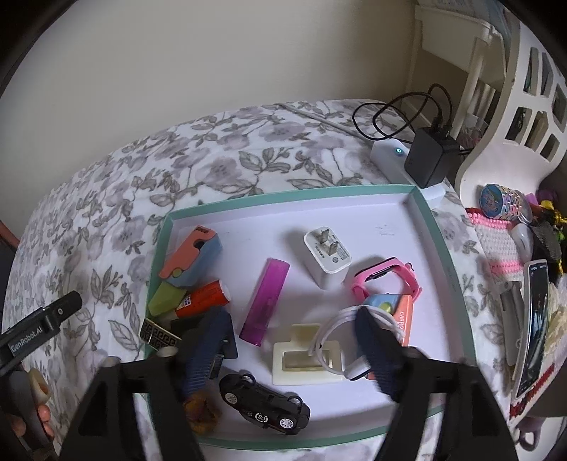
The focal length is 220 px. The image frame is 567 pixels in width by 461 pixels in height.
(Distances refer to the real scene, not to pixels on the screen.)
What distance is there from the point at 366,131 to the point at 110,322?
1.591 feet

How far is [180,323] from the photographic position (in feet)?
0.541

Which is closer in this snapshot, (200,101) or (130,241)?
(130,241)

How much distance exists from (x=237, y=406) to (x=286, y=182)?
248 millimetres

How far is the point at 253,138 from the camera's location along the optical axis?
1.062 ft

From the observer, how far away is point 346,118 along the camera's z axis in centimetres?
34.5

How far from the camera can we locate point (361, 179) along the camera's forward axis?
265mm

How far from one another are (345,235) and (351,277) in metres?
0.047

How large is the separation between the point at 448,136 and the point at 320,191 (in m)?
0.161

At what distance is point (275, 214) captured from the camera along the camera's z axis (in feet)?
0.795

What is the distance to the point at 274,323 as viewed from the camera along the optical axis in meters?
0.188

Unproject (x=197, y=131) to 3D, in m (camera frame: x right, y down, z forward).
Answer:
(-0.178, -0.238, 0.362)

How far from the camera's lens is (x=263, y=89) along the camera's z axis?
1.253 ft

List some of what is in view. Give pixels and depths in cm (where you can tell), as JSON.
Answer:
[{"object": "white looped band", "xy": [337, 340]}, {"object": "shallow mint-rimmed cardboard tray", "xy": [439, 248], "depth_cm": 18.8}, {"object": "cream plastic holder", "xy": [301, 358], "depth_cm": 15.1}, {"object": "purple plastic stick", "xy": [264, 301], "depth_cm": 18.9}, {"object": "floral bedspread", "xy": [227, 156], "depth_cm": 30.6}]

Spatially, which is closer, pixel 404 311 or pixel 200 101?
pixel 404 311

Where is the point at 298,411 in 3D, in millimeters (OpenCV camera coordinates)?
(8, 122, 132)

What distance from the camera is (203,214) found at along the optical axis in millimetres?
233

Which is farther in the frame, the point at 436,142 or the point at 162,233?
the point at 162,233
